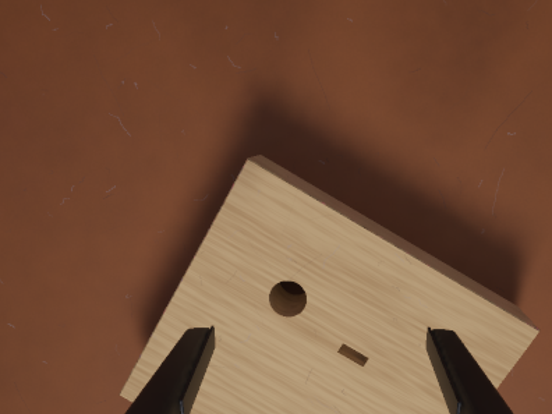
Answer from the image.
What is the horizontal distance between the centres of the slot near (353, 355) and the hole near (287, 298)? 32 millimeters.
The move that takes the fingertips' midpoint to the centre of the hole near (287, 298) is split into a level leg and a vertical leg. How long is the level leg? 15 millimeters.
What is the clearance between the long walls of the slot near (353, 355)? 4 millimeters.
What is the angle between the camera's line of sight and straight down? 13 deg.
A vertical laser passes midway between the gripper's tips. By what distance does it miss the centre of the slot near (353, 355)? 25 millimeters.
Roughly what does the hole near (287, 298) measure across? 14 millimeters.
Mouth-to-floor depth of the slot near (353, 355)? 4 millimeters.
